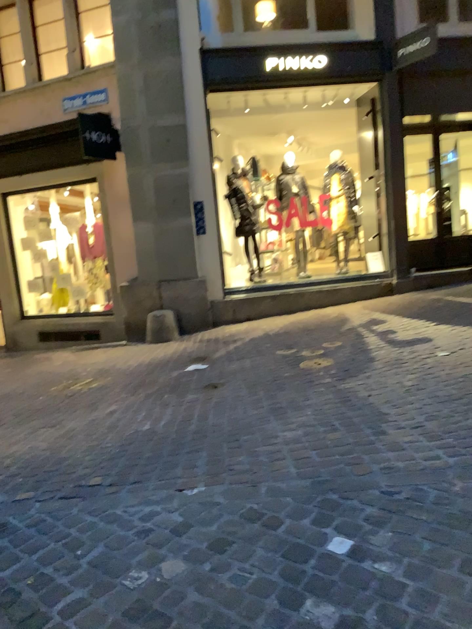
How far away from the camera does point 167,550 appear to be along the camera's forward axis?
198 cm

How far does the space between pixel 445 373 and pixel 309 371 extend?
1.06 m

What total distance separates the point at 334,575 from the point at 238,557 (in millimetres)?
351

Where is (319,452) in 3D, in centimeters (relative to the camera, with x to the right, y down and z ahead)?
(43, 73, 263)

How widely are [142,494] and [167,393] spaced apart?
1871 millimetres

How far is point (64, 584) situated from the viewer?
6.14ft

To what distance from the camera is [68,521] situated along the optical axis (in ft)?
7.47

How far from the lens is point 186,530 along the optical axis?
2.09 m

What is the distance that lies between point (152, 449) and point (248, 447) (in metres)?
0.57

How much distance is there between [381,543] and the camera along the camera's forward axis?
6.04 ft

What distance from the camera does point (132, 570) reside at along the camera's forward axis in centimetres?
189

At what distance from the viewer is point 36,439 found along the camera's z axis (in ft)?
11.4

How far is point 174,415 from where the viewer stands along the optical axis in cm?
364

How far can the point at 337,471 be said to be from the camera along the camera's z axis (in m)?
2.39

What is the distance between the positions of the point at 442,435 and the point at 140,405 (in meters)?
2.26

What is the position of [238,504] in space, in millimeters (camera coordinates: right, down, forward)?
(15, 840, 2236)

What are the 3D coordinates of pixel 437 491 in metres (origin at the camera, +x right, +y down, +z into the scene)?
(0.82, 0.74, 2.11)
